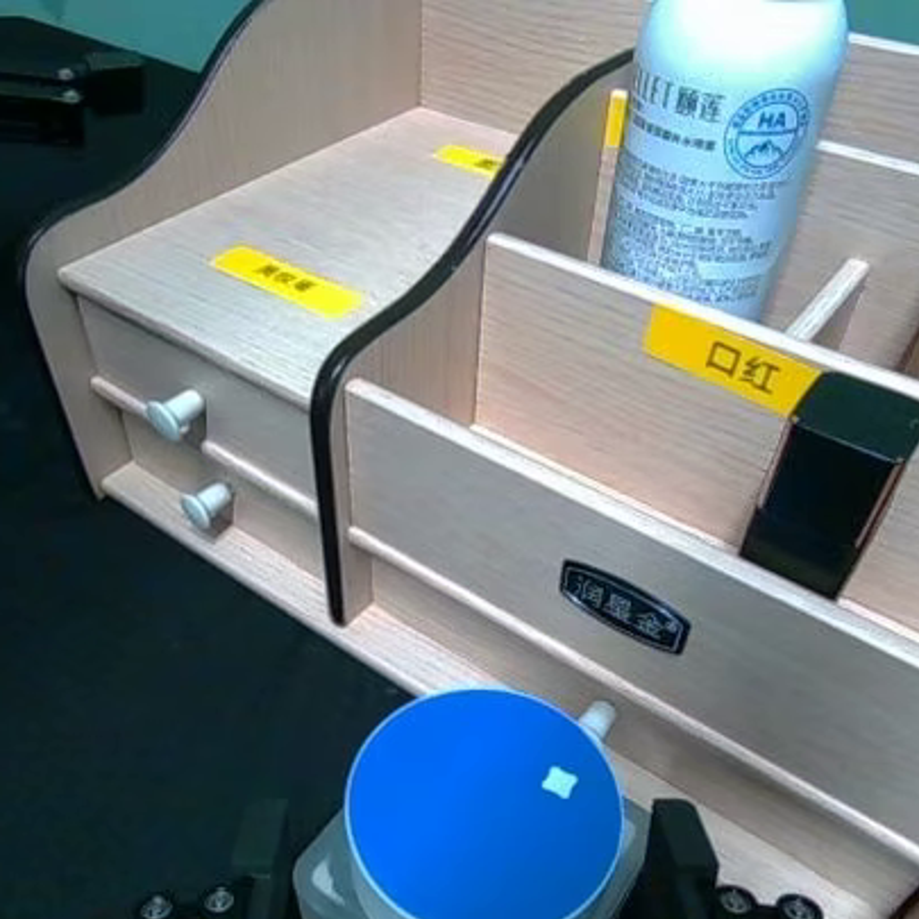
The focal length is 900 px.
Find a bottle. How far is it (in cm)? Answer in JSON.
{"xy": [734, 85], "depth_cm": 18.0}
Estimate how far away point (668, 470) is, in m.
0.234
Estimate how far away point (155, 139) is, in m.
0.539
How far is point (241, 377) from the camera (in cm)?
22.9
